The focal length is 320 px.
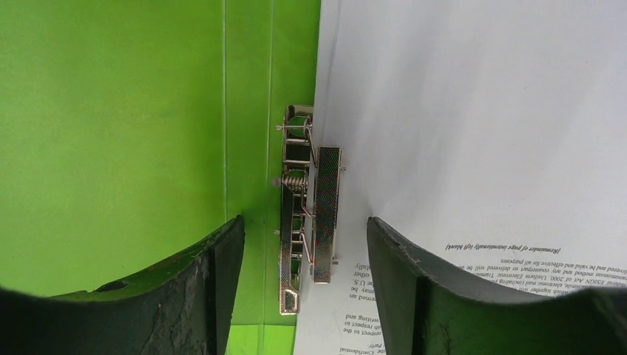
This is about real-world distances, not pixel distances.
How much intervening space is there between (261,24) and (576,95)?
147 millimetres

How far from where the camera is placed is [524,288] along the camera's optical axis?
0.18 meters

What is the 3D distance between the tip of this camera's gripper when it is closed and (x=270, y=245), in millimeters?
21

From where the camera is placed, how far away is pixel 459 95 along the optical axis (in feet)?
0.46

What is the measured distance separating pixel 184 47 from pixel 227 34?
0.02 meters

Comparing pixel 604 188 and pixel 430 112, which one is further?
pixel 604 188

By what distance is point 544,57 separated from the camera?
0.461ft

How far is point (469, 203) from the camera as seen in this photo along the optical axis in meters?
0.16

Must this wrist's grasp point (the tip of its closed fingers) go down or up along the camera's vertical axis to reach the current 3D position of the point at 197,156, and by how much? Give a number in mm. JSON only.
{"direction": "up", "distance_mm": 30}

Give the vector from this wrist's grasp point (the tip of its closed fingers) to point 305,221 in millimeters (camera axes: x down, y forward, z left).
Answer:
(-1, 2, 0)

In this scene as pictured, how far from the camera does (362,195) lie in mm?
151

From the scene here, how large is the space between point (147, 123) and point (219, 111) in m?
0.03

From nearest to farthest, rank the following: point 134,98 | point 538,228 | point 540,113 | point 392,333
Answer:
point 392,333
point 134,98
point 540,113
point 538,228

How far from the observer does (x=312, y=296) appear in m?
0.17

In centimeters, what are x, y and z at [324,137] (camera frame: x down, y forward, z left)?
(-1.8, 14.1, -0.5)

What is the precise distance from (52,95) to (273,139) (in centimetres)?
8.8

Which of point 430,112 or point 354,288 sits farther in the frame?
point 354,288

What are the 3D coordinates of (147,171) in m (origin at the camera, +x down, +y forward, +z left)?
(-0.004, 0.137, 0.072)

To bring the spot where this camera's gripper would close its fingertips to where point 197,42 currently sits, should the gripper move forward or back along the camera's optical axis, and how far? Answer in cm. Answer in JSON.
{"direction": "back", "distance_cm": 2.5}

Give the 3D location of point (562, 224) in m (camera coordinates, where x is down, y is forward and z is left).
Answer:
(0.024, 0.171, -0.135)

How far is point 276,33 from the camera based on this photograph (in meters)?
0.13

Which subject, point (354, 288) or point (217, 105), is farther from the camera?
point (354, 288)

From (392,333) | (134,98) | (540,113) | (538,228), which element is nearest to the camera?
(392,333)

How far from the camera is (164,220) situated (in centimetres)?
14.5

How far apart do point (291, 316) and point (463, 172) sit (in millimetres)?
115

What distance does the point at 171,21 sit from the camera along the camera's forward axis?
4.75 inches
